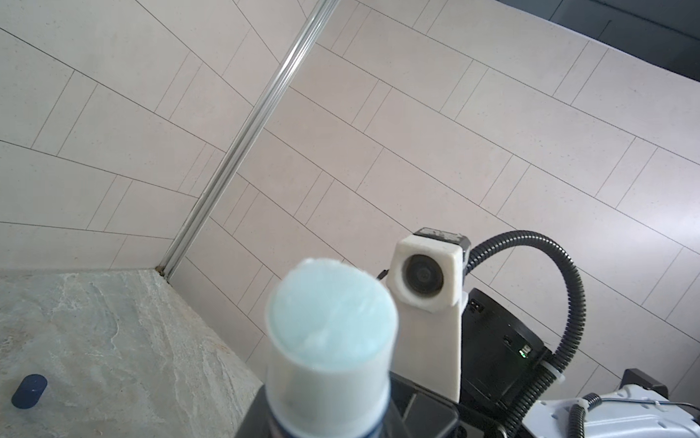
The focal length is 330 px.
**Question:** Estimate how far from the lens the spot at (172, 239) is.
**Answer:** 81.8 cm

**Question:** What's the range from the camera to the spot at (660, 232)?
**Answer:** 66.2 cm

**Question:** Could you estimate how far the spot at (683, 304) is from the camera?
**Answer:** 64.3 cm

